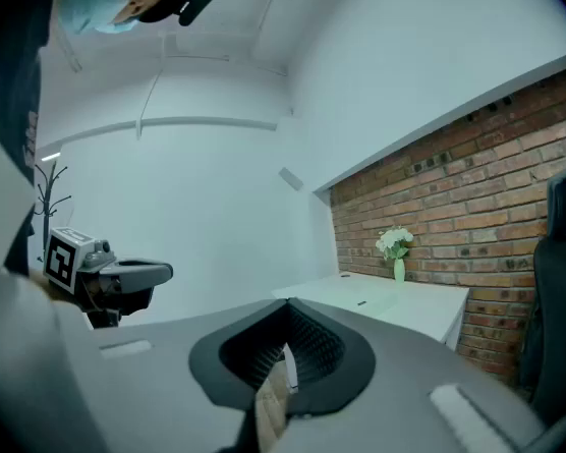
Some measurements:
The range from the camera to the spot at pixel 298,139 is 1.222 meters.
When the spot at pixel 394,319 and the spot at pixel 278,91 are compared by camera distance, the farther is the spot at pixel 278,91.
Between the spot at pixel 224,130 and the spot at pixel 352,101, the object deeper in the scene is the spot at pixel 224,130.
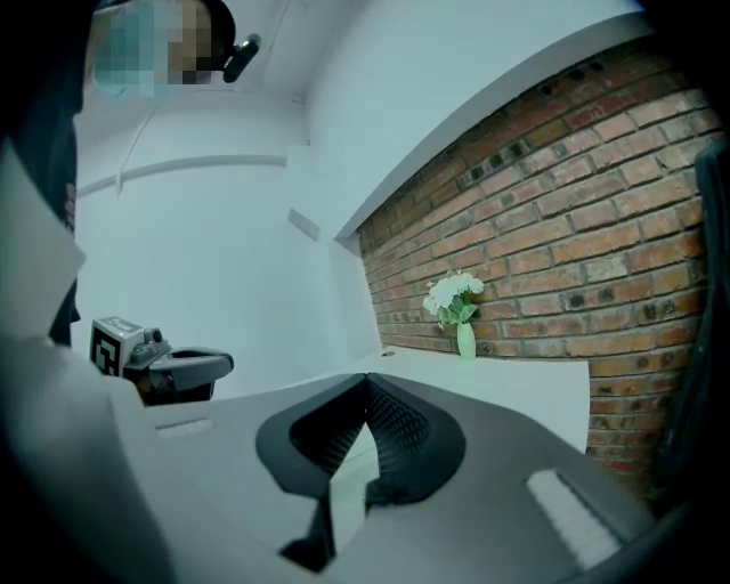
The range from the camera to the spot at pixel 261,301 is 0.818 meters.
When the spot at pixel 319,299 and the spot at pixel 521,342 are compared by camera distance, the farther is the spot at pixel 319,299.
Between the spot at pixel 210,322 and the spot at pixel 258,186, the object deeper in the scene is the spot at pixel 258,186.
